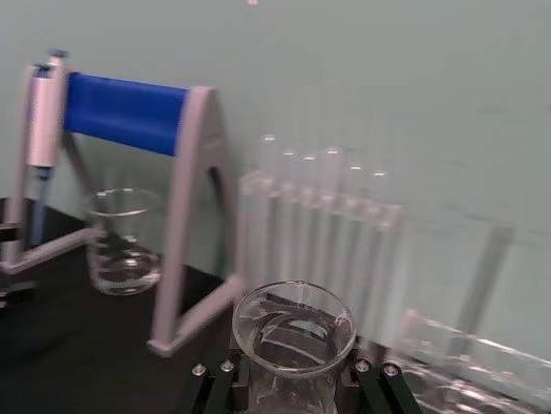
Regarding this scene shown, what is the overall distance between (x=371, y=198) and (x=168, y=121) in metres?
0.215

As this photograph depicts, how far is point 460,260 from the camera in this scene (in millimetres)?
403

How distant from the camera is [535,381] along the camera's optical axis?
1.281ft

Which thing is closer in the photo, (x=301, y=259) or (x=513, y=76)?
(x=513, y=76)

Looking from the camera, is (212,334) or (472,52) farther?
(212,334)

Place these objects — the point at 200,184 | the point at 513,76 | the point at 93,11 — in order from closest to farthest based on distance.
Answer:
1. the point at 513,76
2. the point at 200,184
3. the point at 93,11

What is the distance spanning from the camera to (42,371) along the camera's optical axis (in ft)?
1.330

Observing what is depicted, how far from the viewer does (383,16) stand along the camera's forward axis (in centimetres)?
37.0

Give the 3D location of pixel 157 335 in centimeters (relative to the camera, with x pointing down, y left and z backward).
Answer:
(13.7, 12.5, -43.8)

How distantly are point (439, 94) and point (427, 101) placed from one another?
0.45 inches

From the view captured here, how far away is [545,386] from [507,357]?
0.127ft

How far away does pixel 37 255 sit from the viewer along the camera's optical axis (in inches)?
22.99

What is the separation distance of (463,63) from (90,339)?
1.515 ft

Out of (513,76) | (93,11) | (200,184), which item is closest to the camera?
(513,76)

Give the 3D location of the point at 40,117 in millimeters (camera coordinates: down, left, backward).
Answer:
(-105, 274, -475)

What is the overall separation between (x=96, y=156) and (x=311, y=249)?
0.395 m

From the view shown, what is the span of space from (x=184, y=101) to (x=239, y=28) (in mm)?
115

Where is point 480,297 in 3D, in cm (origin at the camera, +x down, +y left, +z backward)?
(8.9, -20.0, -40.4)

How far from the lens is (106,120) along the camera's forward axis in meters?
0.459

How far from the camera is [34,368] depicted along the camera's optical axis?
0.407m

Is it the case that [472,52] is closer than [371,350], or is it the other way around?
[472,52]

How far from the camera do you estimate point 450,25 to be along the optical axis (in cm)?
34.5

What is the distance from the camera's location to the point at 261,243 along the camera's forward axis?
1.499 feet
